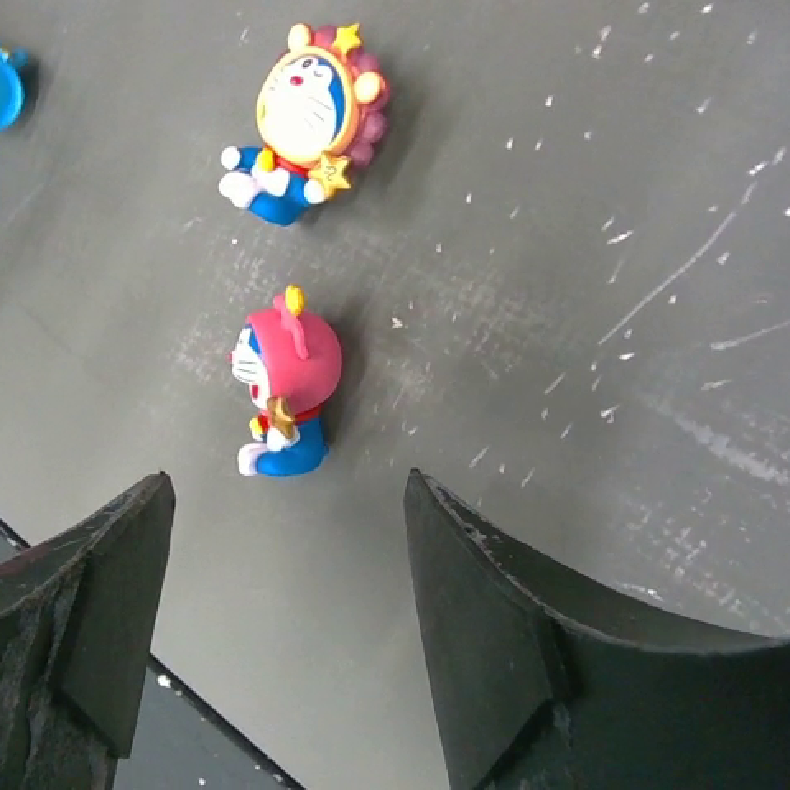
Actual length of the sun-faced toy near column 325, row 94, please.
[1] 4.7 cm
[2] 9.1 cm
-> [1]
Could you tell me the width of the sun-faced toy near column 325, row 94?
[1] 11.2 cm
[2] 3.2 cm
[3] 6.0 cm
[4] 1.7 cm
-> [2]
